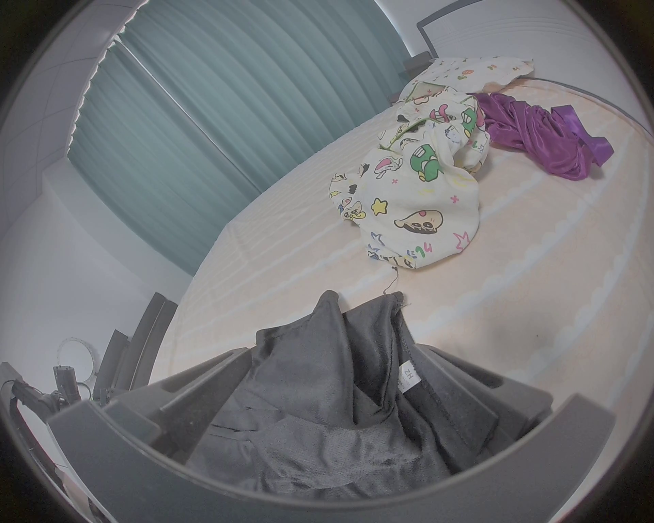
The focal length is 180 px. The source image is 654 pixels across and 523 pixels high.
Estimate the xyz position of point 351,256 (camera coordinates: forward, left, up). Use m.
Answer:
(0.256, -0.036, 0.007)

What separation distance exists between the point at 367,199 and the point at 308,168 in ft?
2.43

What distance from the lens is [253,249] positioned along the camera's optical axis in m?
0.52

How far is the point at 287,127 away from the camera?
1171 millimetres

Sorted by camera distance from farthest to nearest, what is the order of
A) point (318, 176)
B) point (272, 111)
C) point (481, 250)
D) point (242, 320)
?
1. point (272, 111)
2. point (318, 176)
3. point (242, 320)
4. point (481, 250)

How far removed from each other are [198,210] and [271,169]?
975 mm

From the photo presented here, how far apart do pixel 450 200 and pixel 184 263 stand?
9.894 ft

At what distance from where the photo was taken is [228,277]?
51.4 centimetres

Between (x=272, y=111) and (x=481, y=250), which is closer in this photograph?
(x=481, y=250)

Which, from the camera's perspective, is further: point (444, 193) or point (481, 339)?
point (444, 193)

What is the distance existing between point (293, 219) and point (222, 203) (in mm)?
1530

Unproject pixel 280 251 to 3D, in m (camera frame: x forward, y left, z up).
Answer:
(0.399, 0.106, 0.022)

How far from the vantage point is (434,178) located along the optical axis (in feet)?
0.51

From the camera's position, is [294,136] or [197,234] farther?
[197,234]

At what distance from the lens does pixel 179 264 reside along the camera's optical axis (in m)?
2.16

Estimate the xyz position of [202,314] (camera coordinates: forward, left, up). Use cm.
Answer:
(46.6, 38.5, -16.5)

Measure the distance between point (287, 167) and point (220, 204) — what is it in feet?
2.60

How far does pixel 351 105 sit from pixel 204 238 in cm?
207.5

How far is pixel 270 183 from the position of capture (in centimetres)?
147.5

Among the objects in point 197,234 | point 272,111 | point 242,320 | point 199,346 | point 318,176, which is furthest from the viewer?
point 197,234

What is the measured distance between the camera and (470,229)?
154 mm

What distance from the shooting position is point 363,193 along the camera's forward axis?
0.765 feet

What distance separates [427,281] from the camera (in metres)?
0.17
